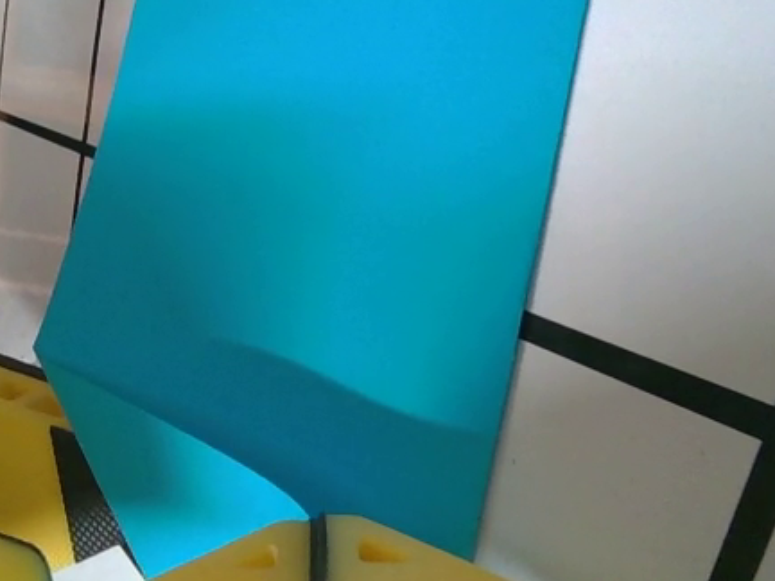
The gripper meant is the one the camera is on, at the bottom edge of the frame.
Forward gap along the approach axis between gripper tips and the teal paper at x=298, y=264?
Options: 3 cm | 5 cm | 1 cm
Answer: 5 cm
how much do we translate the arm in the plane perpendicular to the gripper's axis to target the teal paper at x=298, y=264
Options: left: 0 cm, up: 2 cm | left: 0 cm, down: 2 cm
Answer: left: 0 cm, up: 2 cm
